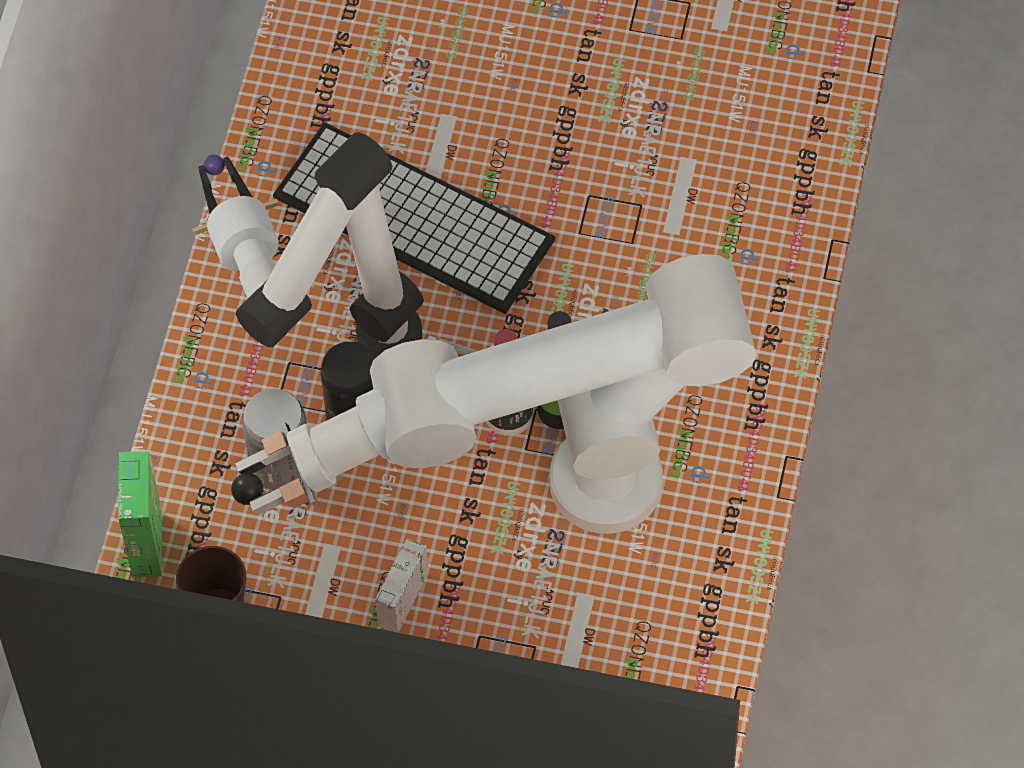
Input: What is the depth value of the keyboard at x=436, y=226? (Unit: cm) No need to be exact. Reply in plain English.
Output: The camera is 514 centimetres from the keyboard at x=436, y=226.
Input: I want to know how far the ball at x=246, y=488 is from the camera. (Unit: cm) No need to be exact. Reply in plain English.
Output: Roughly 476 centimetres from the viewpoint.
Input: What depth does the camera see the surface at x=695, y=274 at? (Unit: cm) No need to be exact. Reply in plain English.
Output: That's 460 centimetres.
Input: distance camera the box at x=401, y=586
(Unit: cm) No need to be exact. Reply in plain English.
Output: 482 centimetres or so.
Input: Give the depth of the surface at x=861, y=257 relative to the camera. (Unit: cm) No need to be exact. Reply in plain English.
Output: Approximately 606 centimetres.
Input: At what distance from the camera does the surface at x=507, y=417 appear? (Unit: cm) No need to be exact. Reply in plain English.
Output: 496 centimetres or so.
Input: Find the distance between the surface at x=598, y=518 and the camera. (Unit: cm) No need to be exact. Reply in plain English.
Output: Depth: 491 centimetres.
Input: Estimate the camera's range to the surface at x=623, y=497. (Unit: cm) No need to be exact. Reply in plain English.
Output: Approximately 492 centimetres.
